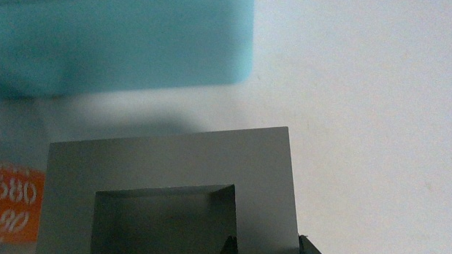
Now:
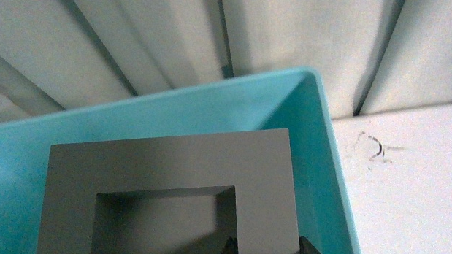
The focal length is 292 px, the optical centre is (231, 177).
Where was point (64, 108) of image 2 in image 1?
out of view
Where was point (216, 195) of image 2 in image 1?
moved
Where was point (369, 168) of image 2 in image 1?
out of view
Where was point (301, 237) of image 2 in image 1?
on the gripper
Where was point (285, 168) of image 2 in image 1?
moved
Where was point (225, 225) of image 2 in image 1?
moved
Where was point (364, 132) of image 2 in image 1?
out of view
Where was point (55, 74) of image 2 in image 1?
out of view
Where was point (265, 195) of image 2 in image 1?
moved
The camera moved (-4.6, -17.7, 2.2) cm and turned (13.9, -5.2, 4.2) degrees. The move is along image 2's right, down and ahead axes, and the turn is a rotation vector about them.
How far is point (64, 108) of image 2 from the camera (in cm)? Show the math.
Same point in image 1: out of view, so can't triangulate
Estimated depth ≈ 25.1 cm
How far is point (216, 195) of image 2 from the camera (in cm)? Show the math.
Same point in image 1: it moved, so can't triangulate
Estimated depth ≈ 10.7 cm
